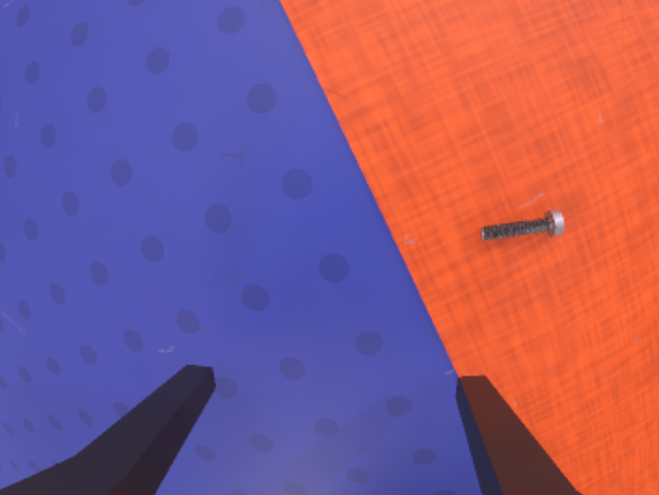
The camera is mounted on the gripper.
Of point x=60, y=428 and the bolt at pixel x=516, y=227, the one farther from the camera is point x=60, y=428.
Between point x=60, y=428 and the bolt at pixel x=516, y=227, the distance is two hundred two millimetres.
Of point x=363, y=12 and point x=200, y=451, the lower depth value goes to point x=363, y=12.
Between point x=244, y=454 and point x=473, y=127, the nearer to the camera turns out to be point x=473, y=127.
